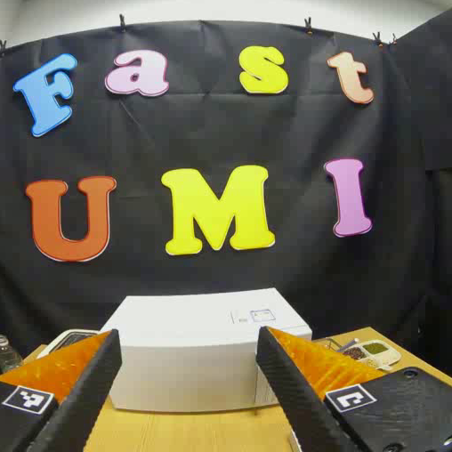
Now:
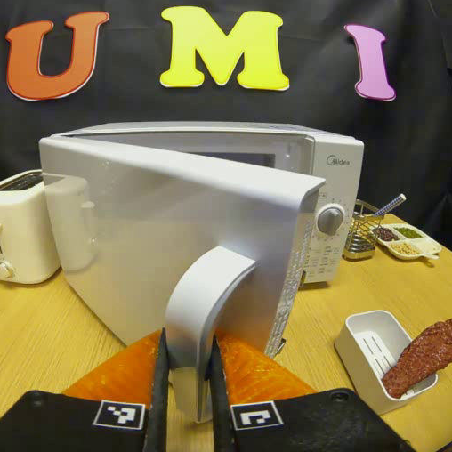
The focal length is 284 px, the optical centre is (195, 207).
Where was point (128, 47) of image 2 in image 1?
[135, 212]
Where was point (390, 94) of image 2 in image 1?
[366, 226]
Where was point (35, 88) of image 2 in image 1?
[61, 250]
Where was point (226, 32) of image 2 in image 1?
[218, 195]
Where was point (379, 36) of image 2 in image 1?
[357, 165]
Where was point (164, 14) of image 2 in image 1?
[163, 180]
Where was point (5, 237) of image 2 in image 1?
hidden
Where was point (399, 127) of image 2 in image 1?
[378, 247]
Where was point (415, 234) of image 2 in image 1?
[382, 347]
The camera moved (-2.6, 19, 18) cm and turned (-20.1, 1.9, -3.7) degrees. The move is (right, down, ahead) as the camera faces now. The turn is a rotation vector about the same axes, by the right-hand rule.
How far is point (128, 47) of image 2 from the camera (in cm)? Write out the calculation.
In image 1: (135, 212)
Lens distortion: too large to triangulate
Depth by eye ≈ 60.1 cm
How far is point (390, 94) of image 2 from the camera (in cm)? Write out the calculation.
In image 1: (366, 226)
Lens distortion: too large to triangulate
Depth by eye ≈ 65.1 cm
